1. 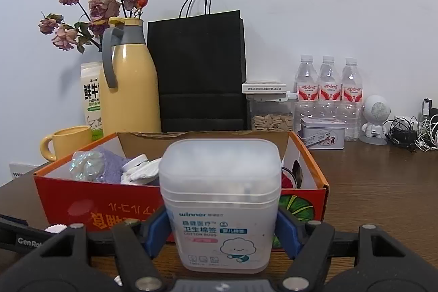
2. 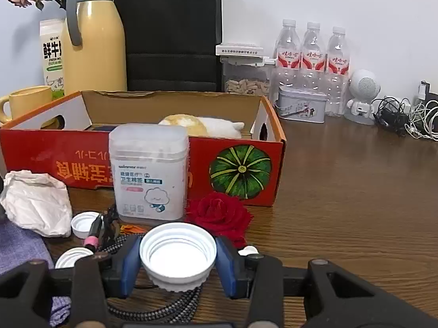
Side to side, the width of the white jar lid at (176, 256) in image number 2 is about 31 millimeters.
